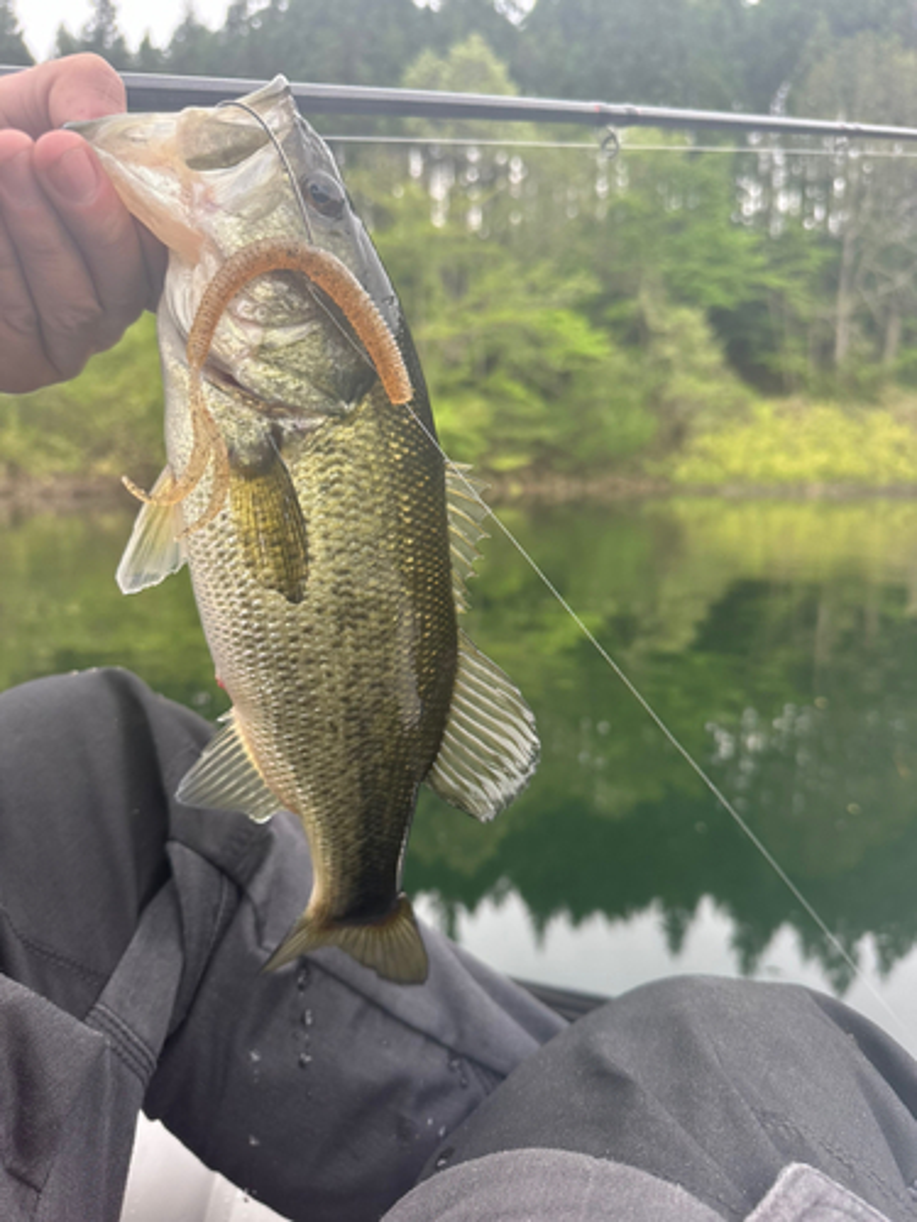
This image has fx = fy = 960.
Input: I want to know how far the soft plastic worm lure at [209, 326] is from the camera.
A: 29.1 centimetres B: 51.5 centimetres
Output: A
